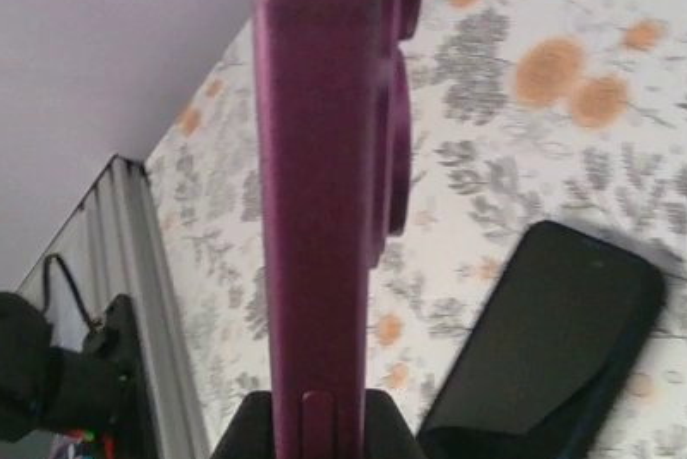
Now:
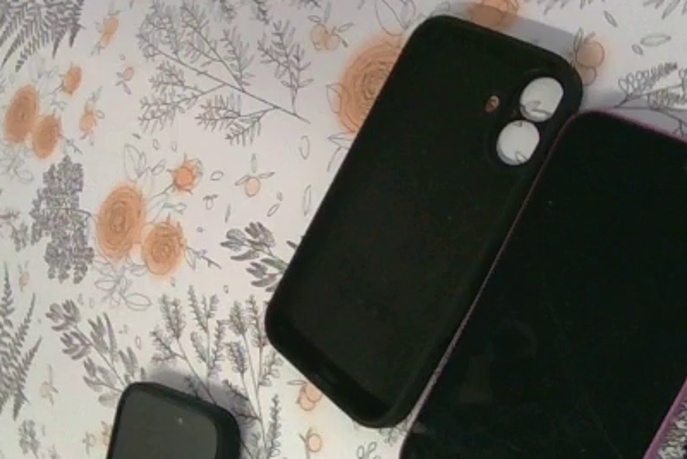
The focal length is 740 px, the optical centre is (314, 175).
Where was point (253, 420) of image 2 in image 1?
[686, 283]
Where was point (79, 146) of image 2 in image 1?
[508, 0]
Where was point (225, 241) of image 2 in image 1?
[685, 103]
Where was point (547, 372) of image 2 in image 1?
out of view
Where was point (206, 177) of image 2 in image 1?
[673, 39]
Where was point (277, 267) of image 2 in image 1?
out of view
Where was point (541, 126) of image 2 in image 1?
out of view
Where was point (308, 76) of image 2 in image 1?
out of view
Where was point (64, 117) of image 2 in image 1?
out of view
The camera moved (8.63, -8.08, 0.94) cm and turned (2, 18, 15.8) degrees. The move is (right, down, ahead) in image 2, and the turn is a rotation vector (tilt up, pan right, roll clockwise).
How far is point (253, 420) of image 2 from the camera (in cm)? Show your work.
In image 1: (686, 283)
Lens distortion: small
Without the rotation = (686, 283) rotated by (-2, -18, -15.8) degrees = (447, 232)
Disparity in x = 447 − 253 = 194 px
Pixels from centre = 447 − 314 = 133 px
Depth = (focal length × move right − pixels from centre × move ahead) ÷ disparity = (740 × 8.63 − 133 × 0.94) ÷ 194 = (6386.2 − 125.02) ÷ 194 = 6261.18 ÷ 194 = 32.3 cm
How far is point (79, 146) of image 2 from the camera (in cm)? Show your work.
In image 1: (508, 0)
Lens distortion: small
Without the rotation = (508, 0) rotated by (-2, -18, -15.8) degrees = (224, 17)
Disparity in x = 224 − 79 = 145 px
Pixels from centre = 224 − 314 = -90 px
Depth = (focal length × move right − pixels from centre × move ahead) ÷ disparity = (740 × 8.63 − (-90) × 0.94) ÷ 145 = (6386.2 − (-84.6)) ÷ 145 = 6470.8 ÷ 145 = 44.6 cm
